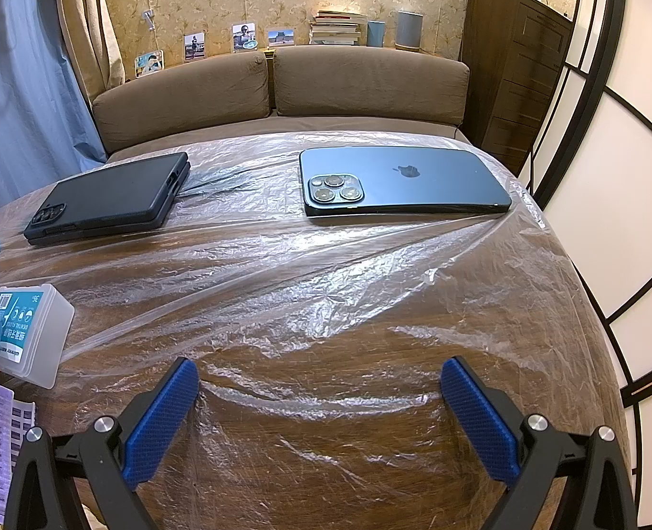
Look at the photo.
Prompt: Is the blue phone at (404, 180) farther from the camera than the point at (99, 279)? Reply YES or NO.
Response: YES.

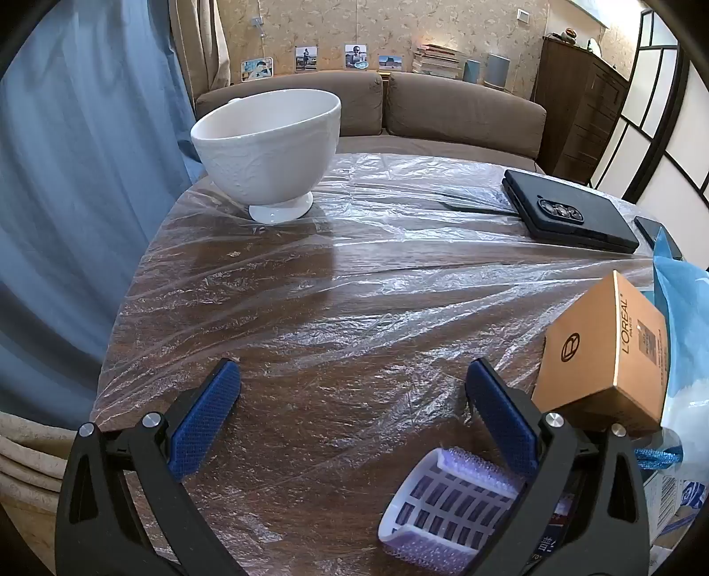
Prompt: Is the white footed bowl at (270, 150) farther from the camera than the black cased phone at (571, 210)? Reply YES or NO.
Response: NO.

